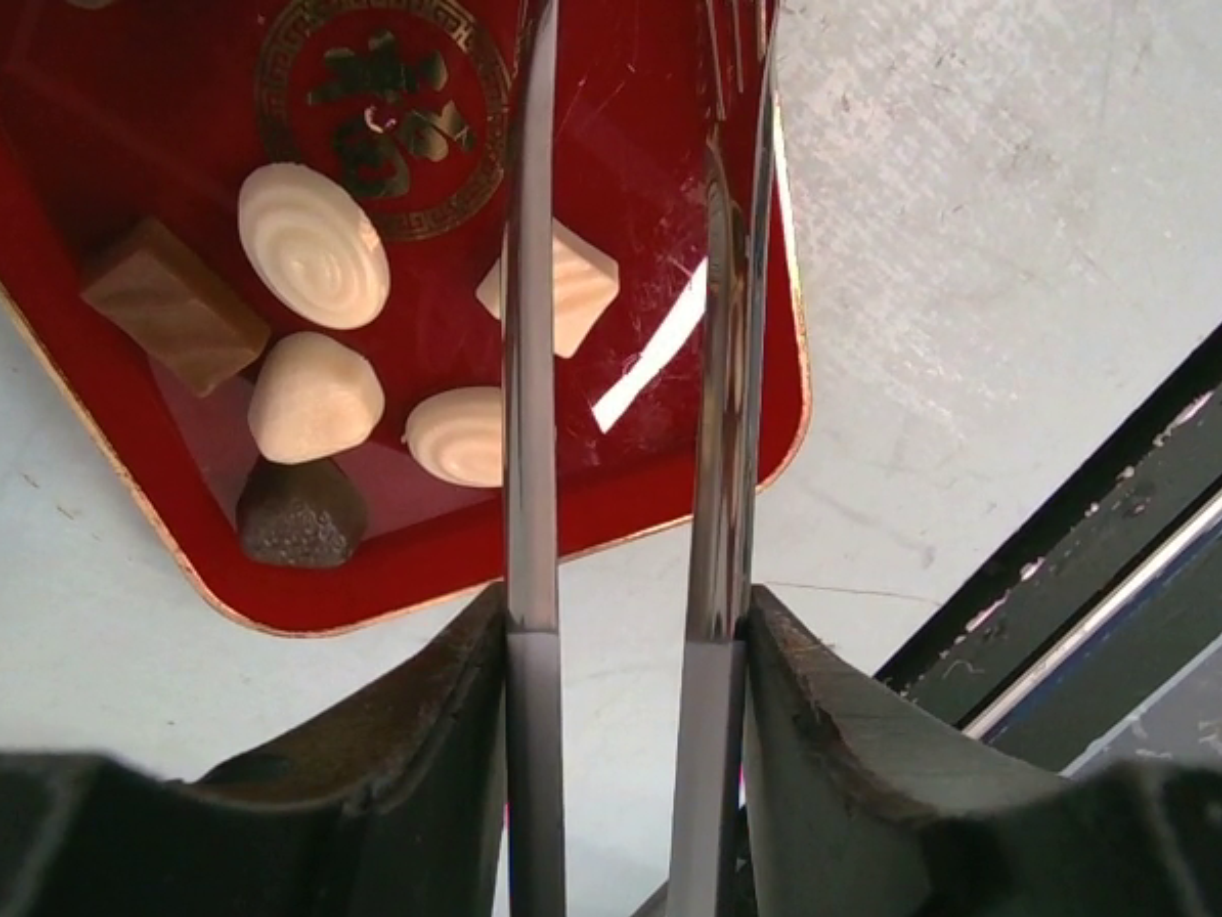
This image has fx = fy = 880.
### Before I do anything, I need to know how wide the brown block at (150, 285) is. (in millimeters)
roughly 22 mm

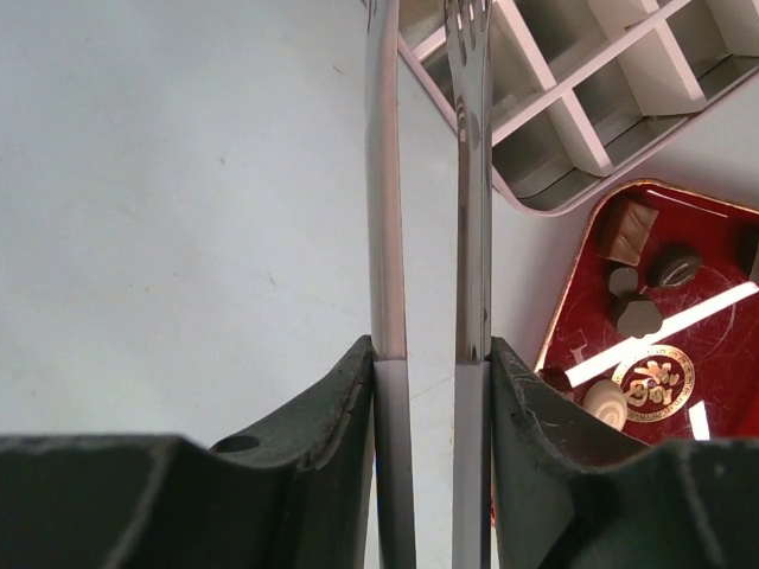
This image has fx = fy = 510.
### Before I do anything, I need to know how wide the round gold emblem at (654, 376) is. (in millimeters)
roughly 46 mm

